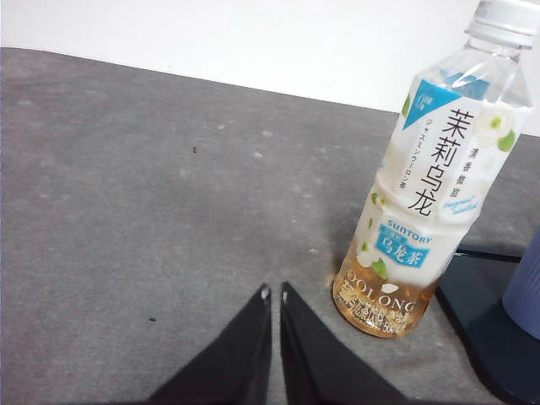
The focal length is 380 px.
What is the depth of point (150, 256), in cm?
29.4
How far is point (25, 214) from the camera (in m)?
0.306
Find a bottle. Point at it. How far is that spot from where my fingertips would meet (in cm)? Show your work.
Where the fingertips would meet: pixel (279, 295), depth ≈ 12.3 cm
Bottle: pixel (425, 176), depth ≈ 20.6 cm
Ahead = object depth - fingertip depth = 20.6 - 12.3 = 8.3 cm
Right of the fingertips ≈ 7.9 cm
Down from the fingertips ≈ -4.4 cm
Distance = sqrt(ahead^2 + right^2 + down^2) = sqrt(8.3^2 + 7.9^2 + (-4.4)^2) = 12.3 cm
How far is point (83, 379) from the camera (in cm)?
20.8
